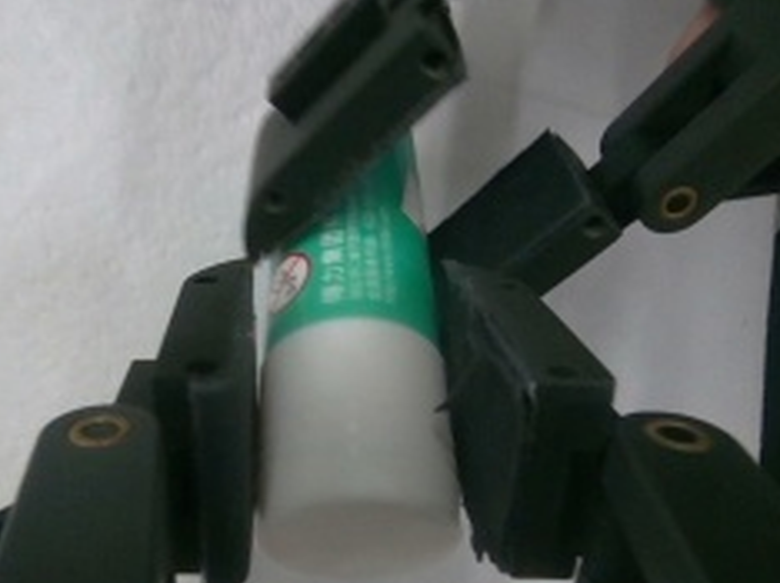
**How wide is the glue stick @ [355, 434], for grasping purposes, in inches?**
About 0.9 in.

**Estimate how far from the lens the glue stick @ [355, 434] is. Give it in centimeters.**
The glue stick @ [355, 434] sits about 8.8 cm away.

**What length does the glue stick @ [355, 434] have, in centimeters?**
It comes to about 4.9 cm.

